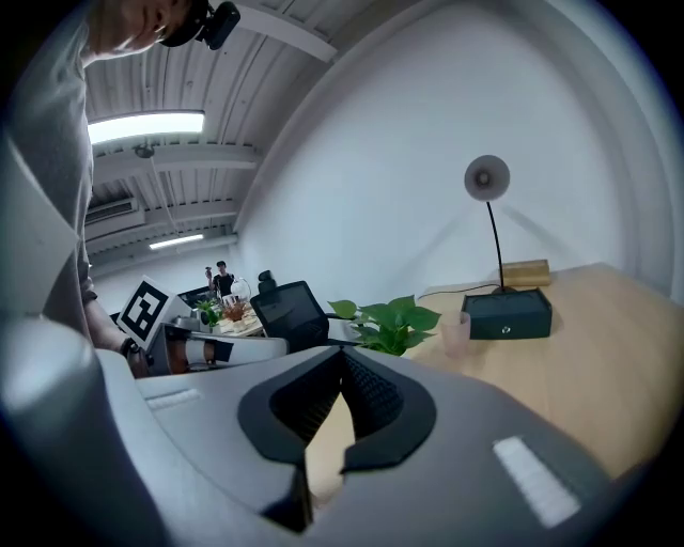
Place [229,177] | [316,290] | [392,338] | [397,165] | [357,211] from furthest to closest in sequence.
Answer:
[229,177], [316,290], [357,211], [397,165], [392,338]

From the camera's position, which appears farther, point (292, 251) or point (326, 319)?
point (292, 251)

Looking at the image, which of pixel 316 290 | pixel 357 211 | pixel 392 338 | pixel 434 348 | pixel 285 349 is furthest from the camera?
pixel 316 290

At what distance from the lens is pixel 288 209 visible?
1.780 metres

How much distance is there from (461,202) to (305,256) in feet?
4.899

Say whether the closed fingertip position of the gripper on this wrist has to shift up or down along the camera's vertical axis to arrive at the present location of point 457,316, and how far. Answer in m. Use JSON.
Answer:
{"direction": "down", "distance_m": 0.065}

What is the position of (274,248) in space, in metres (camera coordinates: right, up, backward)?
(-1.024, 0.324, -2.288)

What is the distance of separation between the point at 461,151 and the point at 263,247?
9.223 feet

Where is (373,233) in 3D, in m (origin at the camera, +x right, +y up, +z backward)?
(0.214, 0.255, -1.094)

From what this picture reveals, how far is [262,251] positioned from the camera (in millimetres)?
2690

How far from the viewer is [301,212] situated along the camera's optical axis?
5.274 ft

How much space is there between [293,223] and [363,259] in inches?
40.32

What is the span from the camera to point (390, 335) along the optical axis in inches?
12.08

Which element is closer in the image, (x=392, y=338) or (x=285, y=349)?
(x=285, y=349)

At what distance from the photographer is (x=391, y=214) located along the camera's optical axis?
96.7cm

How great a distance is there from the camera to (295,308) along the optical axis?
114.6cm

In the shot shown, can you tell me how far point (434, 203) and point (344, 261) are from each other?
0.809 m

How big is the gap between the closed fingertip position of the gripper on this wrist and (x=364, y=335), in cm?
21.3

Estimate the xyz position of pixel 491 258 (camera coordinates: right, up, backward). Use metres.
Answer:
(0.740, 0.060, -0.636)

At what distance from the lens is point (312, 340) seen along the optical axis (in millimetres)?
1125

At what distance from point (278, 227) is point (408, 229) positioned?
1.724m

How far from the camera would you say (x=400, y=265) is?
101.4 centimetres

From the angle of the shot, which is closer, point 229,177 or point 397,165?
point 397,165

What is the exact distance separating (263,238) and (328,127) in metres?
1.972

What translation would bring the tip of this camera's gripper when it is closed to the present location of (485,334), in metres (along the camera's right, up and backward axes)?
(0.375, -0.115, -0.211)

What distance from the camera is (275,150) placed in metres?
1.608

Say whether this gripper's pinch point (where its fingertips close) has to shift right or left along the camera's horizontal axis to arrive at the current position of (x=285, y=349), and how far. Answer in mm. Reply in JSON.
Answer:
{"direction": "left", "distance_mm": 54}
